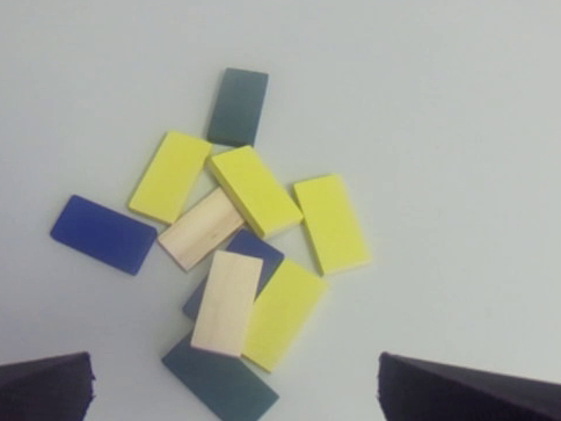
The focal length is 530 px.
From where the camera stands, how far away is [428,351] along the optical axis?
20.3 centimetres

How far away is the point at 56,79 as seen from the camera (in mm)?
250

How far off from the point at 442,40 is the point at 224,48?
0.122m

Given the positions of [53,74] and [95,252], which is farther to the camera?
[53,74]

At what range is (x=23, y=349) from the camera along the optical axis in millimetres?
191

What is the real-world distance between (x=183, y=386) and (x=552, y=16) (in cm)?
31.3

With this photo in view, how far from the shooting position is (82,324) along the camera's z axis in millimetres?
198

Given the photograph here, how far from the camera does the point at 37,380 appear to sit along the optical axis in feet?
0.277

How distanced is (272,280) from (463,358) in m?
0.085

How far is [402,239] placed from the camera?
0.735ft

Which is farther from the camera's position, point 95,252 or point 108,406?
point 95,252

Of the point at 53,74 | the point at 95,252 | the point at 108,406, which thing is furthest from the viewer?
the point at 53,74

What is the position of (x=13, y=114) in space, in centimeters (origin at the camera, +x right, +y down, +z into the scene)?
(-13.3, -4.9, 23.9)

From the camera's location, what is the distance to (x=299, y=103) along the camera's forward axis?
252 mm

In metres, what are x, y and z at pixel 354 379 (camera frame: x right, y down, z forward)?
(0.029, 0.065, 0.197)

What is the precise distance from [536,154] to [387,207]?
9.1 centimetres

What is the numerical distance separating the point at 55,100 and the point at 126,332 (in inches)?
4.90

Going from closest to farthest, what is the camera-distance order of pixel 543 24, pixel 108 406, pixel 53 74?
pixel 108 406
pixel 53 74
pixel 543 24

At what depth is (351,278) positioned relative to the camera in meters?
0.215

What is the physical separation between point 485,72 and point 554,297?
128 millimetres

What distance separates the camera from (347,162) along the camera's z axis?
0.783 feet

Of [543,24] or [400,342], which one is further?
[543,24]

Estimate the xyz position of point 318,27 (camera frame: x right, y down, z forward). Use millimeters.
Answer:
(21, -99, 276)
